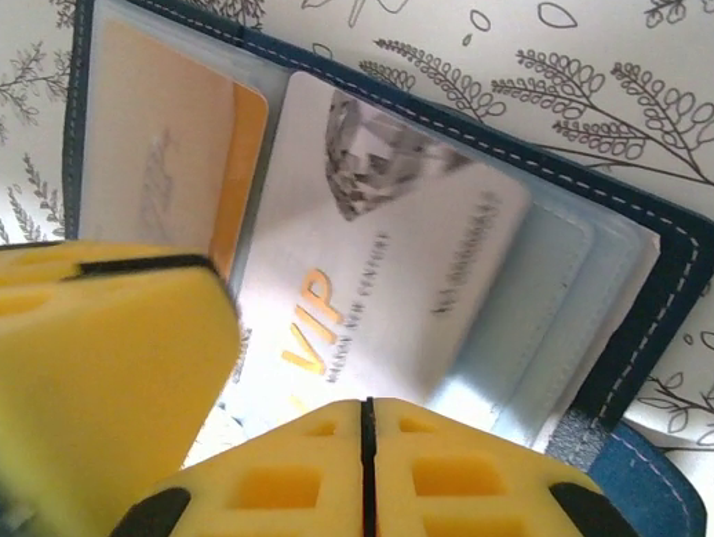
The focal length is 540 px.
1. If the robot's rightward approach in the camera view was meant to end in line with the tan-orange credit card at (x=166, y=158), which error did it make, overshot or stopped short?
Overshot
2. If a reach ended at the white-grey VIP credit card at (x=399, y=247) instead of the tan-orange credit card at (x=166, y=158), which way must the arm go to fix it, left or right?
Left
